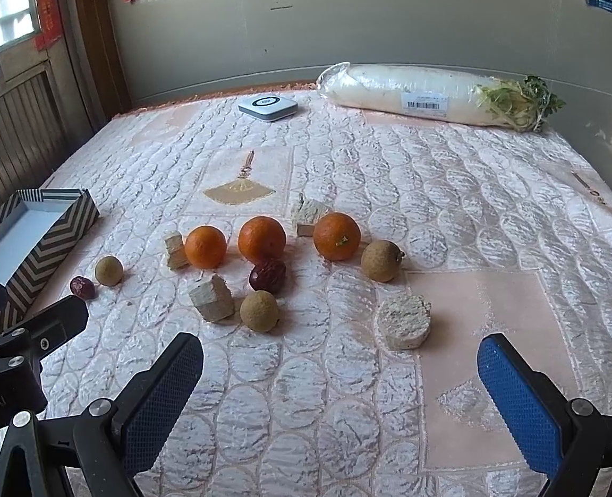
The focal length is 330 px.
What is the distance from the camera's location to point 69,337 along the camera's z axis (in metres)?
0.121

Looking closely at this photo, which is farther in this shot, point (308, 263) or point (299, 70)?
point (299, 70)

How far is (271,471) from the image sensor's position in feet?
0.441

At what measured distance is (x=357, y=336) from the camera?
185 millimetres

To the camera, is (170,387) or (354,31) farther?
(354,31)

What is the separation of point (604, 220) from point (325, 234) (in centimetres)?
25.9

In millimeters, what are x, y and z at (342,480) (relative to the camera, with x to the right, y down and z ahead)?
(15, 112, 128)

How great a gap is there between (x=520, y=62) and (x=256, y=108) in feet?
2.240

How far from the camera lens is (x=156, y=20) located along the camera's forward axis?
2.023ft

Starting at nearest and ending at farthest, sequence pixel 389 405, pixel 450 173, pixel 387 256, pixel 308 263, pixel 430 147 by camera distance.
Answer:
pixel 389 405 < pixel 387 256 < pixel 308 263 < pixel 450 173 < pixel 430 147

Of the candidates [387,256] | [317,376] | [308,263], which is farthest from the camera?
[308,263]

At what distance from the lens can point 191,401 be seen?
166 mm

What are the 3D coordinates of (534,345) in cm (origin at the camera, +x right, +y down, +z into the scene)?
(13.7, 6.0, 15.7)

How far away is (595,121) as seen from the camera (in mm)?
641

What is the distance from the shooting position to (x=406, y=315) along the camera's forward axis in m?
0.172

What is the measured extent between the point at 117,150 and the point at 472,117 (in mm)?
536

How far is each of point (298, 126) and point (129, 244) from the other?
0.851 ft

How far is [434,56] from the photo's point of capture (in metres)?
0.638

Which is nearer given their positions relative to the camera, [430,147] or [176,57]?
[430,147]

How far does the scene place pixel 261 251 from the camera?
0.733 feet

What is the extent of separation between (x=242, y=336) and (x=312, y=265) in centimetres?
7.1

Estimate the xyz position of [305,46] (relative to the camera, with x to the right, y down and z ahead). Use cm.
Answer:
(-1.1, -47.1, 66.4)

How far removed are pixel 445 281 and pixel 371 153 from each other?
0.189 m
